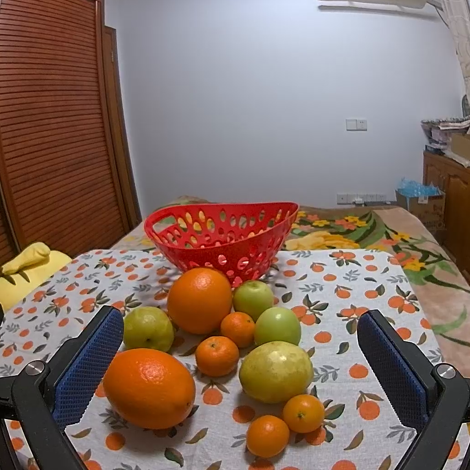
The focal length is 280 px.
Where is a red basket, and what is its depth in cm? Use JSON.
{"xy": [239, 253], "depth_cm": 35.7}
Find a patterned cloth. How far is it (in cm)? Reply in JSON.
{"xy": [206, 456], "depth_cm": 17.9}
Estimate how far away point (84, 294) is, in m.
0.444
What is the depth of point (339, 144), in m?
2.080
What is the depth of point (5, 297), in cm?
55.4
